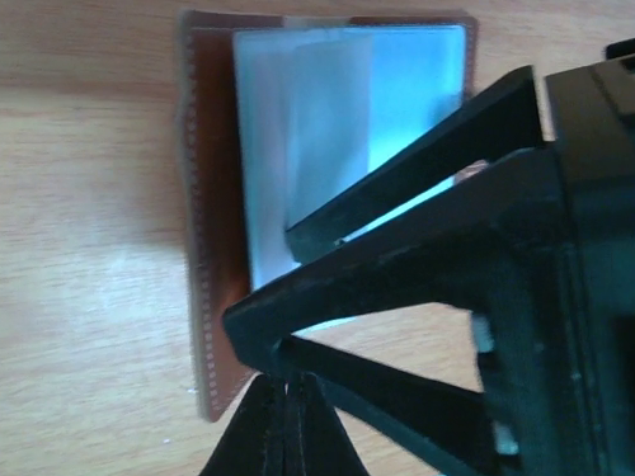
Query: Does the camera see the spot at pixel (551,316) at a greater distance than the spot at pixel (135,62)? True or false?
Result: false
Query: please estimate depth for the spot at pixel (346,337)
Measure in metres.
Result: Looks like 0.229 m.
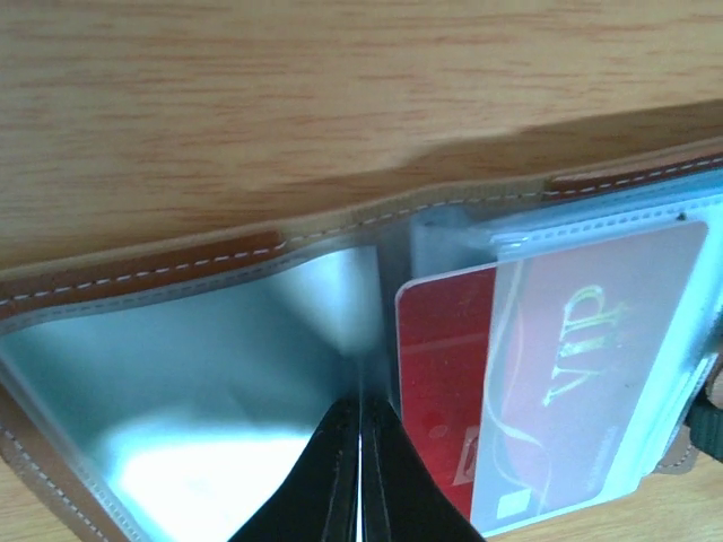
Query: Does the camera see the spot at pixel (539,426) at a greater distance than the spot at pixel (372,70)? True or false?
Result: true
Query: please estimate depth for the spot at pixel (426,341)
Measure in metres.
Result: Looks like 0.079 m.
